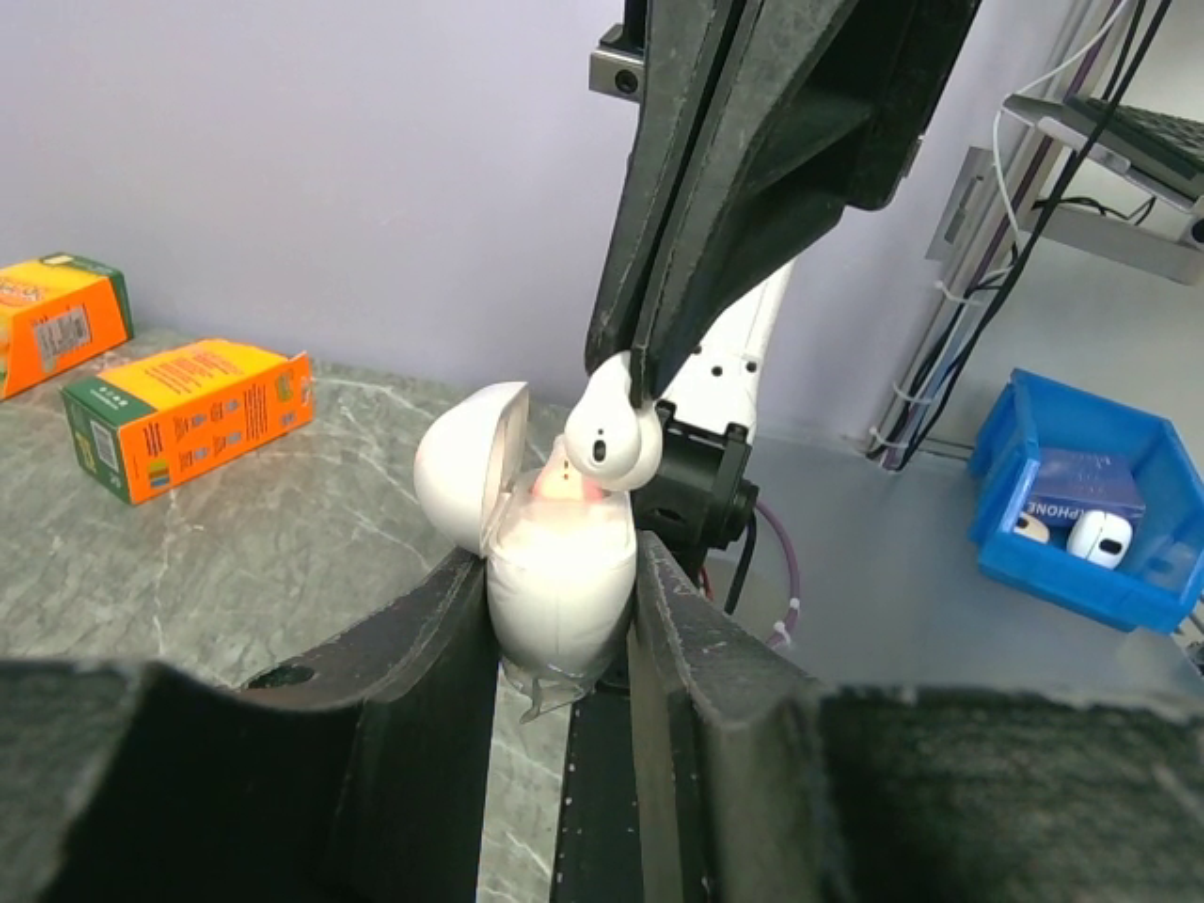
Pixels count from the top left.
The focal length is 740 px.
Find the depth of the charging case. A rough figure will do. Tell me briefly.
About 11 cm from the camera.

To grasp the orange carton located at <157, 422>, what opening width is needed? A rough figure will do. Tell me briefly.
9 cm or so.

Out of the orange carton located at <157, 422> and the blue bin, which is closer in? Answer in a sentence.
The orange carton is closer to the camera.

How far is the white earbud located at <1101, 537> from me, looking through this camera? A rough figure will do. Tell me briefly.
66 cm, roughly.

